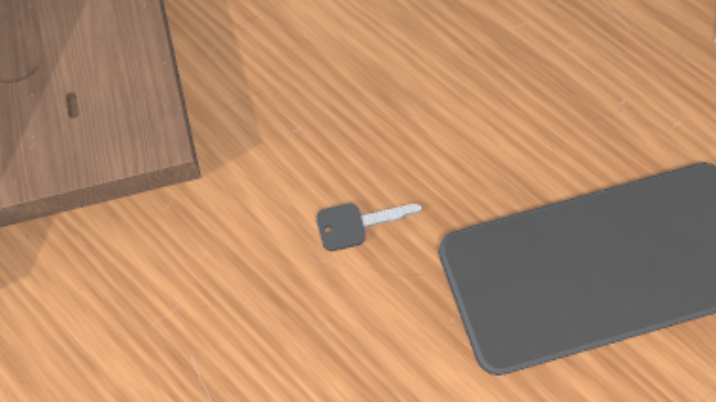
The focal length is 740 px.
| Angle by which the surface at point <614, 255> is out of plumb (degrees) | 90° |
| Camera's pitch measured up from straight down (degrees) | 23° |
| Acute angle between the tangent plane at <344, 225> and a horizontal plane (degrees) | 0° |
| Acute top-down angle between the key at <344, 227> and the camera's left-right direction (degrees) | 14° |
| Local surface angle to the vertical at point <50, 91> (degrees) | 90° |
